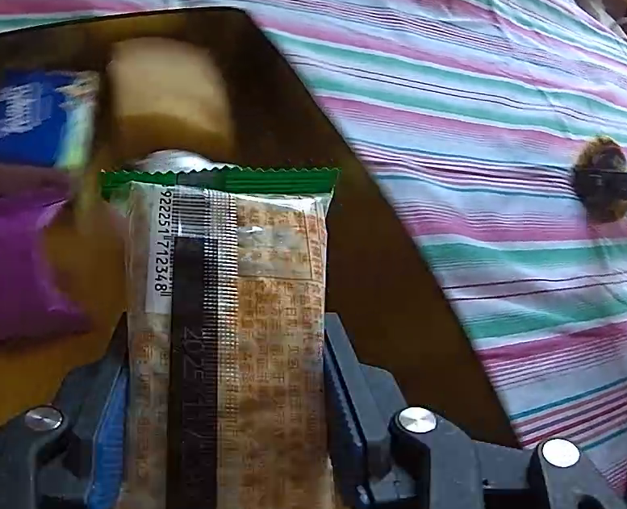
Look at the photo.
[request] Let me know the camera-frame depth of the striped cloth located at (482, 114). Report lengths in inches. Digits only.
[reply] 15
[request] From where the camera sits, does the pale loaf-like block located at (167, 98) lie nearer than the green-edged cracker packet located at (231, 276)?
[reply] No
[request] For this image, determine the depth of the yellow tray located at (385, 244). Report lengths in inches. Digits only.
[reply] 8
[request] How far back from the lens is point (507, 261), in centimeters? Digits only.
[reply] 29
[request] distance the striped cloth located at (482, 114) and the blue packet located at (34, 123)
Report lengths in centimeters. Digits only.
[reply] 33
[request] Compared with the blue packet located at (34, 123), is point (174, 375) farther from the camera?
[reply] No
